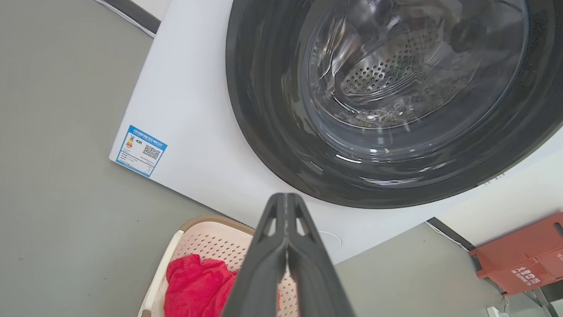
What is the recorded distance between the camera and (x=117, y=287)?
447 mm

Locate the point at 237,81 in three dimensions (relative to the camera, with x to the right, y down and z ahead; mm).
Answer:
(-63, -109, 386)

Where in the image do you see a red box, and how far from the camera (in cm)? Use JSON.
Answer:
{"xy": [540, 250], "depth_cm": 117.9}

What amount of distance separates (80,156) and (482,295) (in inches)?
65.82

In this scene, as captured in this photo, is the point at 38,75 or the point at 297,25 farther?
the point at 38,75

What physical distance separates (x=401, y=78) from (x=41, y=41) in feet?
2.575

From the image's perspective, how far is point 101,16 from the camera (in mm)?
767

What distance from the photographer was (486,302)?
3.997 feet

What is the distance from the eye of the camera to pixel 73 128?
55.1 centimetres

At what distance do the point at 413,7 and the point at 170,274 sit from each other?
571 millimetres

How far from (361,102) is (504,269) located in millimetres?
1401

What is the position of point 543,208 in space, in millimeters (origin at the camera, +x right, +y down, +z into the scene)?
(1219, 231, 1174)

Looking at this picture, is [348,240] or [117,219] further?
[348,240]

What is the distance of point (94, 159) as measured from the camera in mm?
542

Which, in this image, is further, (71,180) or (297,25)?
(71,180)

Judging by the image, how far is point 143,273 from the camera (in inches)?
18.94

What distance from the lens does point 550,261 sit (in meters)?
1.170

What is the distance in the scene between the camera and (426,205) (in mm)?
543
